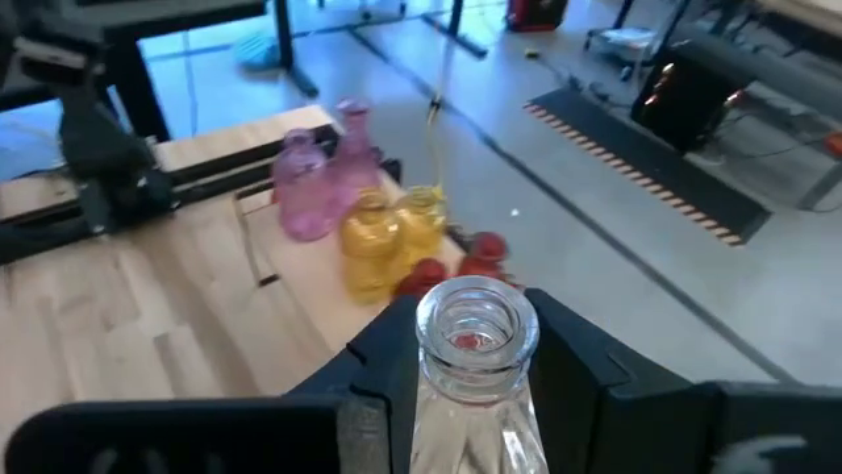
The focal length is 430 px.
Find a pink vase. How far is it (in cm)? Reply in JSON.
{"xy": [305, 195], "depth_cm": 46.4}
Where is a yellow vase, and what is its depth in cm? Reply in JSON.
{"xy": [370, 229], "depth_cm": 39.7}
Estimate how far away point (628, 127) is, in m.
2.757
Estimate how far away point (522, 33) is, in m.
3.587
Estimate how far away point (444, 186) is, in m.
2.124
